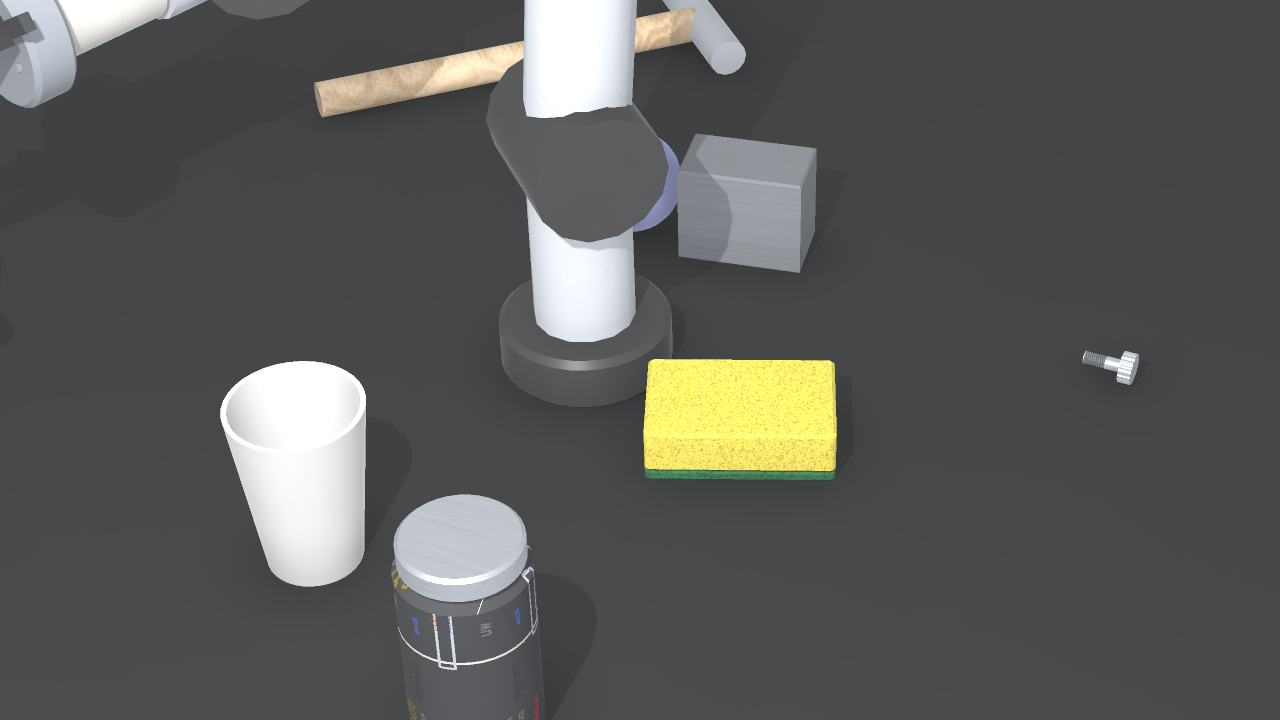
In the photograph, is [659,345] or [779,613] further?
[659,345]

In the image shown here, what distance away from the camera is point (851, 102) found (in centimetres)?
165.7

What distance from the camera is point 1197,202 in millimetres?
1548

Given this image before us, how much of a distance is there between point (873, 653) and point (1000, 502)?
14.2 centimetres

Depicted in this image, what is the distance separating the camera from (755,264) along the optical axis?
1.502 metres

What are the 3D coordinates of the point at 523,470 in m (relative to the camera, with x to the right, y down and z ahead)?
(-0.067, 0.064, 1.355)

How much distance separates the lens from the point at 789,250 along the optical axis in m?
1.488

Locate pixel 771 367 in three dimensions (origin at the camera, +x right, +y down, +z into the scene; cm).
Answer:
(7.7, 0.4, 136.9)

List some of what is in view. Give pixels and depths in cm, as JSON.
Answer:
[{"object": "hammer", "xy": [496, 59], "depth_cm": 167.4}, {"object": "sponge", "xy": [740, 419], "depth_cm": 133.3}]

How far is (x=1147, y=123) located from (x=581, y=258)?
0.483 meters

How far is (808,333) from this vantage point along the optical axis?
1.449 meters

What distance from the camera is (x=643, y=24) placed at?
67.03 inches

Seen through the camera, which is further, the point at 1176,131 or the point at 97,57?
the point at 97,57

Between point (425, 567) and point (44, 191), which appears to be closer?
point (425, 567)

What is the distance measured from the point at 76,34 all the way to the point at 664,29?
1.925ft

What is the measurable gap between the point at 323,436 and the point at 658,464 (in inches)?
7.53

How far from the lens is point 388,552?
4.275 feet

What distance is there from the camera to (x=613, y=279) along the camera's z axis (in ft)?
4.496
